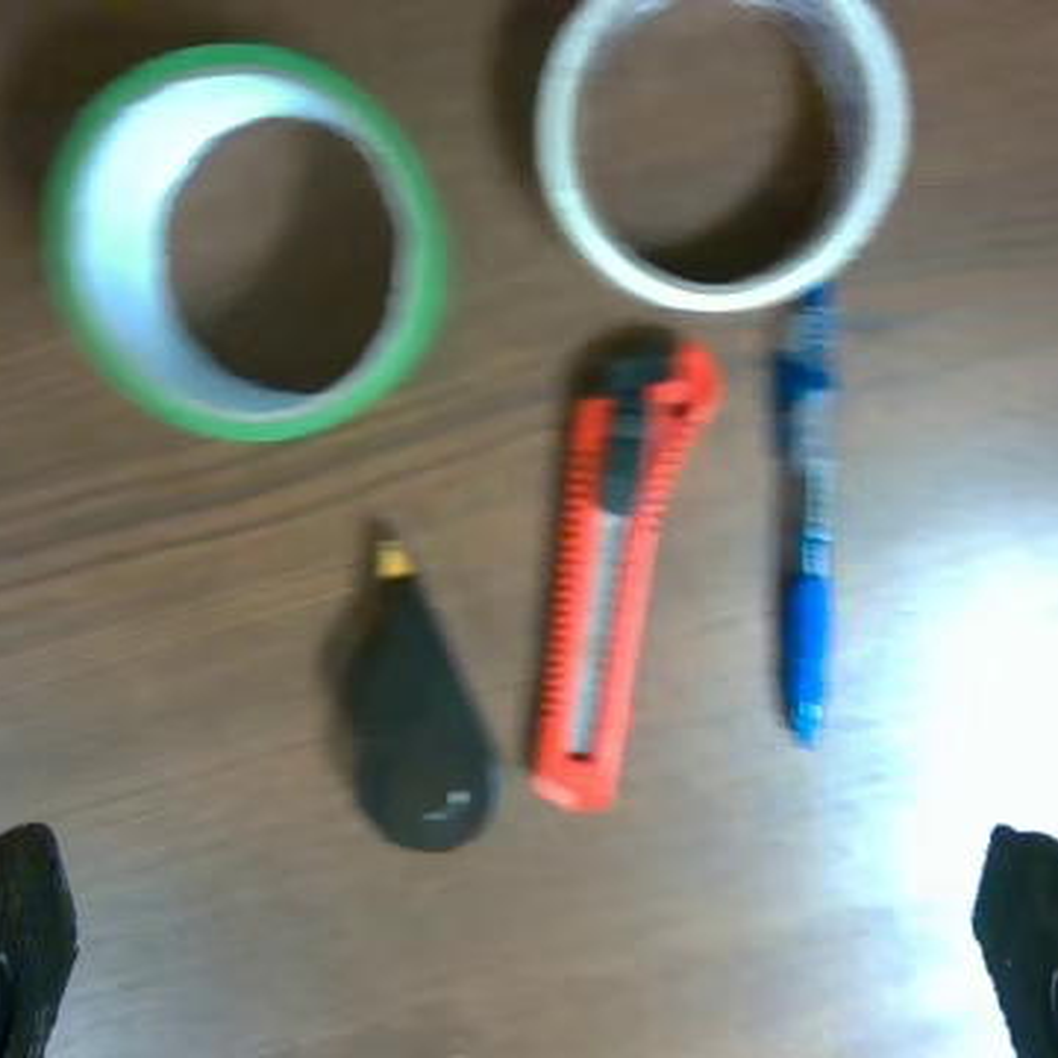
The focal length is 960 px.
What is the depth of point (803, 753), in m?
0.309
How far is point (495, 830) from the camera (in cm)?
31.3
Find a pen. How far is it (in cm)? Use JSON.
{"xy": [806, 362], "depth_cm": 27.4}
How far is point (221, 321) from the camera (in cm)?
27.4
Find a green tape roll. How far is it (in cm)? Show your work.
Location: (198, 92)
Endpoints: (139, 66), (349, 416)
Apparent span = √((349 - 139)² + (416 - 66)²) = 408 px
Physical span ≈ 9.0 cm
Depth = focal length × physical span / apparent span = 960 × 9.0 / 408 = 21.2 cm
